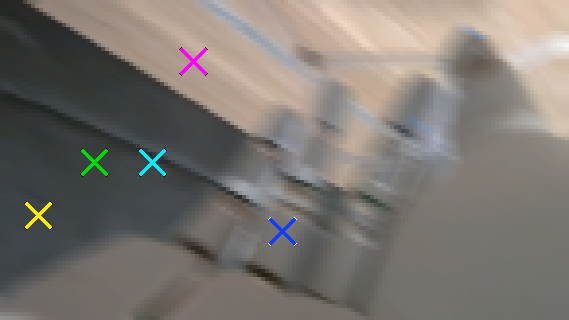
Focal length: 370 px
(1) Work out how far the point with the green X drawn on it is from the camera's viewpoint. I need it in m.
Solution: 0.488
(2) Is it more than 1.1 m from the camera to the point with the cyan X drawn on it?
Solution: No.
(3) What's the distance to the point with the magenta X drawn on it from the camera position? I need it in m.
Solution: 0.385
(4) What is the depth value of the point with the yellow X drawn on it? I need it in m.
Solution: 0.467
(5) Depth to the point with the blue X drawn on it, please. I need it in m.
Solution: 0.117
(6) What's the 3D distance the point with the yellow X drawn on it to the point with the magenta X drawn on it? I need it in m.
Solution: 0.255
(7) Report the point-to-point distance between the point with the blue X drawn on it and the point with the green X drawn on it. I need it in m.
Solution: 0.432
